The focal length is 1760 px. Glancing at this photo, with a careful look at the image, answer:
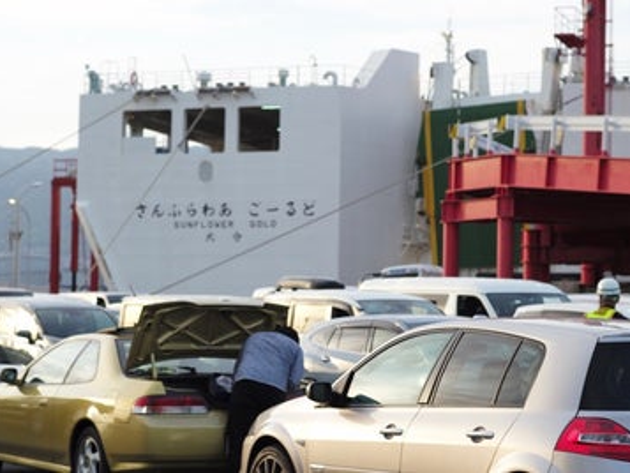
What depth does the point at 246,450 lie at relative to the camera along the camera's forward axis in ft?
34.8

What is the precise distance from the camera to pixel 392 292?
23139mm

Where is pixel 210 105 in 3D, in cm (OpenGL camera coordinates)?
(-302, 381, -5099)

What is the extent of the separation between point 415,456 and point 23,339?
1357 cm

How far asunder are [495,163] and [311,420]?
26.5 meters

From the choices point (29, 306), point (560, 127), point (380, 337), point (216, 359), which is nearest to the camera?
point (216, 359)

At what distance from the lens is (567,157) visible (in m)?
34.4

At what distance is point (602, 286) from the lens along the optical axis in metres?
12.8

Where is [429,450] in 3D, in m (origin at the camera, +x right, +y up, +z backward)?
(0.58, -1.08, -8.84)

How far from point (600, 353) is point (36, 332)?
1454 cm

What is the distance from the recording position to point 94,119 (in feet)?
173

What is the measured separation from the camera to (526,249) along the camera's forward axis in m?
43.6

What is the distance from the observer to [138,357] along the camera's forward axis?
12.3 metres

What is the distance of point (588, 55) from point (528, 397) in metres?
34.0

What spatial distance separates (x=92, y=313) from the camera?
22.7 metres

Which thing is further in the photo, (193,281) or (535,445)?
(193,281)

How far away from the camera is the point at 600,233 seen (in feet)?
153

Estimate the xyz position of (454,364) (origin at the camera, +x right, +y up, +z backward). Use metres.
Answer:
(0.71, -0.65, -8.97)

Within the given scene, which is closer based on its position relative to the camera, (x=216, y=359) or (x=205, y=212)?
(x=216, y=359)

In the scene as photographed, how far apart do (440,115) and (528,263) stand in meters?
9.23

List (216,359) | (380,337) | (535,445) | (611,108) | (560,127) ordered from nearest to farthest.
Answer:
(535,445) < (216,359) < (380,337) < (560,127) < (611,108)

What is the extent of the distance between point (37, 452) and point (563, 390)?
6020 millimetres

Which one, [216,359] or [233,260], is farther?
[233,260]
